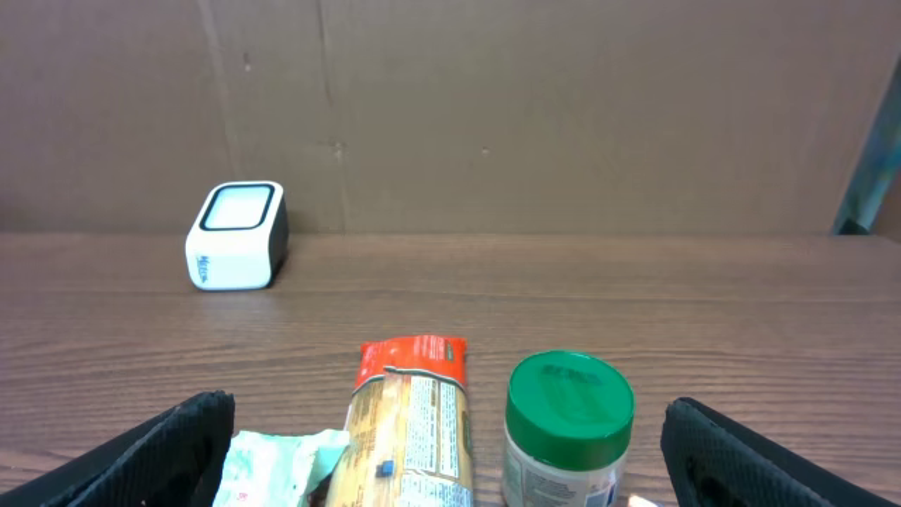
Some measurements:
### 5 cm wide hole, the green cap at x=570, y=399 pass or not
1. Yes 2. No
2.

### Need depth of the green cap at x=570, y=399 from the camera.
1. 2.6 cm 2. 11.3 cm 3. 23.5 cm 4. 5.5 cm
3.

